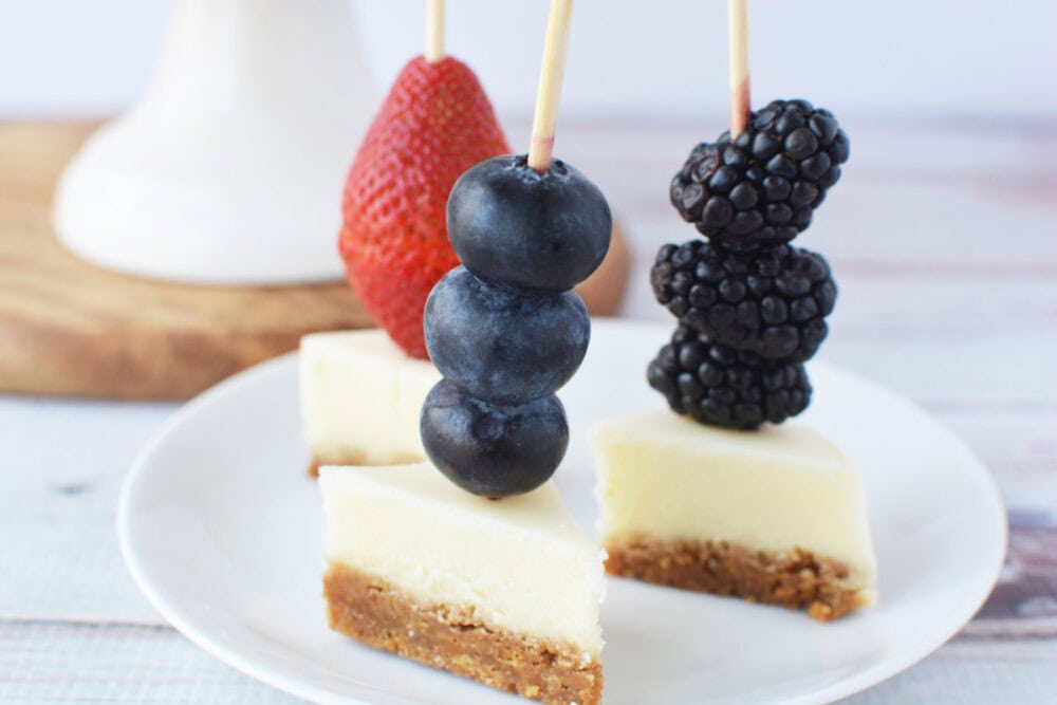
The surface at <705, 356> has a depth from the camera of 25 cm.
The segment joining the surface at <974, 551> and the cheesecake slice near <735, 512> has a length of 3 cm.
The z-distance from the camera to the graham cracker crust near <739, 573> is 25 cm.
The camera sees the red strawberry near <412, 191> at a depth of 26 cm.
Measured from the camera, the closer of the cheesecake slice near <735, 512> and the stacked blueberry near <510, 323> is the stacked blueberry.
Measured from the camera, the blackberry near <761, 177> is 24 cm away.
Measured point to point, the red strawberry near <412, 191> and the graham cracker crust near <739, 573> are 7 cm apart.
